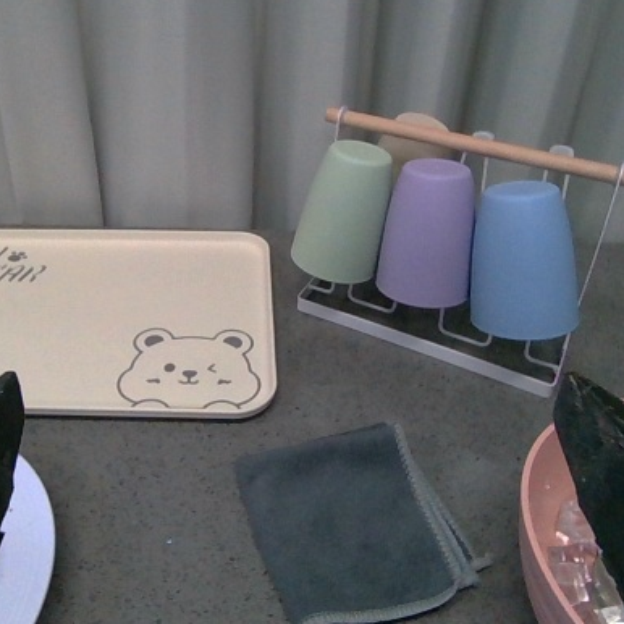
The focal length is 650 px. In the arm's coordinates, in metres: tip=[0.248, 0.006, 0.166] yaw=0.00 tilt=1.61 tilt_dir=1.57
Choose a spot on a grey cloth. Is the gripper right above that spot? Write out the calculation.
Grey cloth: pixel (358, 542)
Spot straight below the gripper: below the image
Offset right in the image ~ 0.067 m
Offset up in the image ~ 0.184 m
Image right, in the arm's axes = (cos(yaw), sin(yaw)) = (cos(0.00), sin(0.00)) = (1.000, 0.000)
Image up, in the arm's axes = (-sin(yaw), cos(yaw)) = (0.000, 1.000)
Move = offset right * image right + offset up * image up = 0.067 * (1.000, 0.000) + 0.184 * (0.000, 1.000) = (0.067, 0.184) m
Goal = tip + move = (0.248, 0.006) + (0.067, 0.184) = (0.315, 0.190) m
Length of the move = sqrt(0.067**2 + 0.184**2) = 0.196 m
Lined up (within 0.02 m)? 0.196 >= 0.02, so no
